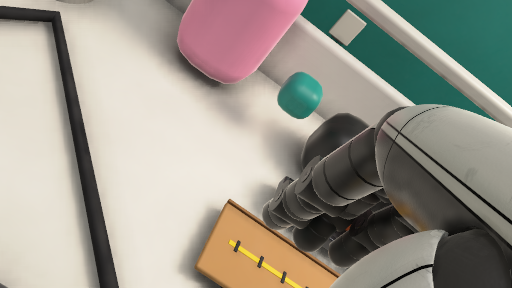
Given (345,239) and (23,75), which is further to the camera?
(23,75)

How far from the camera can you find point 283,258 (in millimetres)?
504

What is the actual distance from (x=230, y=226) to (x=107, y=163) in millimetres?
143

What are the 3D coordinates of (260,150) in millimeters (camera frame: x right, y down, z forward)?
(6, 9, 617)

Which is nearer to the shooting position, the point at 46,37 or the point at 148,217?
the point at 148,217

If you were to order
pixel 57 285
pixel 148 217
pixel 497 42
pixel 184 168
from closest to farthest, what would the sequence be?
pixel 57 285 → pixel 148 217 → pixel 184 168 → pixel 497 42

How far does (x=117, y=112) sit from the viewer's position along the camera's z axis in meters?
0.525

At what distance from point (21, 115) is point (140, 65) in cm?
17.1

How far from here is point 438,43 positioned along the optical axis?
182.1 centimetres

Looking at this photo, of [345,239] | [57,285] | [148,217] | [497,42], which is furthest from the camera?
[497,42]

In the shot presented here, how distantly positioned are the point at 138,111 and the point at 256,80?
8.63 inches

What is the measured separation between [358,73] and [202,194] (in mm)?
303

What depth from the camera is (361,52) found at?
1.937m

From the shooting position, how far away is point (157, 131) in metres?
0.541

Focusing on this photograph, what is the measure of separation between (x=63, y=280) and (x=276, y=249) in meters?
0.217

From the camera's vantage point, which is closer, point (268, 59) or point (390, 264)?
point (390, 264)

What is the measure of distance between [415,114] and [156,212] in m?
0.370

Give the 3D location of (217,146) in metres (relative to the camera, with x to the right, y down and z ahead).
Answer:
(-0.048, 0.003, 0.579)

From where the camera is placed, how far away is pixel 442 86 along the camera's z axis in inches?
75.71

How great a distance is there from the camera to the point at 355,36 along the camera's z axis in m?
1.901

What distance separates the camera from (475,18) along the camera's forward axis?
1.725 meters

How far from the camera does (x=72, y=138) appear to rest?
475 mm

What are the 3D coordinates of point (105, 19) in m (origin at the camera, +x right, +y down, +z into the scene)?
(-0.195, -0.161, 0.603)
